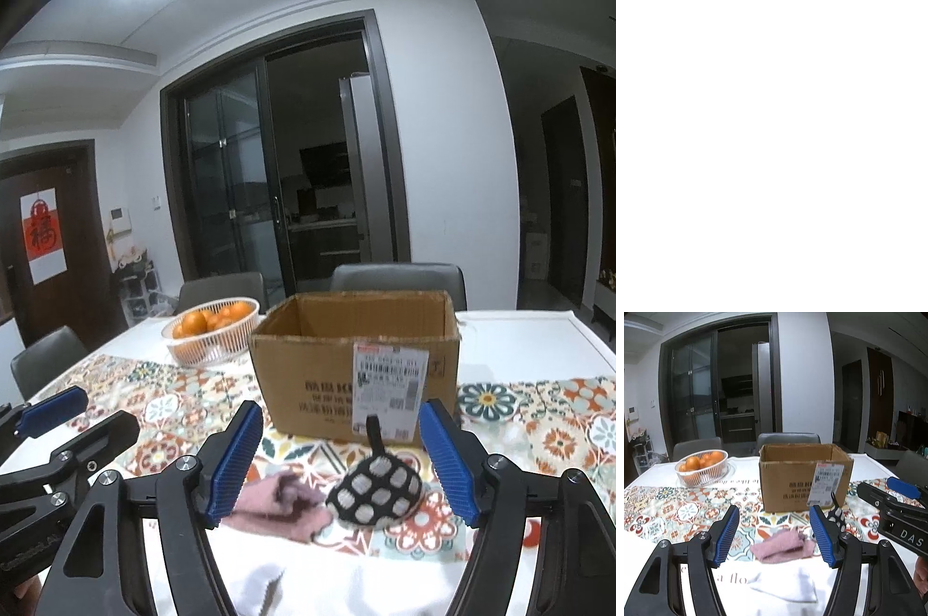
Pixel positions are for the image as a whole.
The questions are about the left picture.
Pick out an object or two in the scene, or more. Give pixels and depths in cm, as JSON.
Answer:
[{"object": "black-and-white checked pot holder", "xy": [377, 489], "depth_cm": 21.7}]

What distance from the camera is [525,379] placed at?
1.186 ft

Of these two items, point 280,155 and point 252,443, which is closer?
point 252,443

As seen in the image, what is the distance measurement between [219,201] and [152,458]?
177.3 centimetres

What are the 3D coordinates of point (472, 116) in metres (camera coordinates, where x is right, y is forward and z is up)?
(0.756, 1.020, 0.949)

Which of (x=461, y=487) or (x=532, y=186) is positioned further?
(x=532, y=186)

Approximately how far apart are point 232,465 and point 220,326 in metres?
0.598

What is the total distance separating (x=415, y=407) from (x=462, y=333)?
0.337 metres

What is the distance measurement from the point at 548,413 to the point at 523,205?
339.5cm

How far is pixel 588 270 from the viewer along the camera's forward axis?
1.680 m

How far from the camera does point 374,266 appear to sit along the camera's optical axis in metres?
0.770

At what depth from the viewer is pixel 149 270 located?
2.026m

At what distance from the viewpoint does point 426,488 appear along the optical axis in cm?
24.7

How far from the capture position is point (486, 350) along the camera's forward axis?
46.6 cm

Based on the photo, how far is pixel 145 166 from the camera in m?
1.792

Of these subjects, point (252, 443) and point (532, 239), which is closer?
point (252, 443)

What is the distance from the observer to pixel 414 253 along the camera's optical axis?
139.7 cm

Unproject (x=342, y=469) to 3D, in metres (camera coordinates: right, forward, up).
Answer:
(0.037, 0.300, -0.186)
